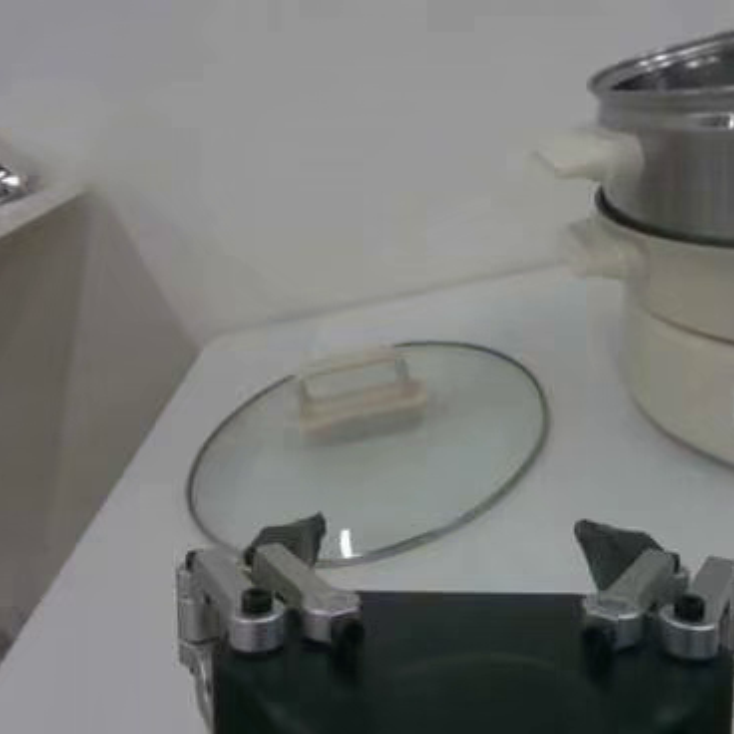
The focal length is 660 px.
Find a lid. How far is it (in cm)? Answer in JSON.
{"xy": [389, 441], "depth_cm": 49.3}
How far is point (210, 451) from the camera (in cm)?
53.8
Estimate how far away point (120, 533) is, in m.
0.47
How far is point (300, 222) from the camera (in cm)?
71.4
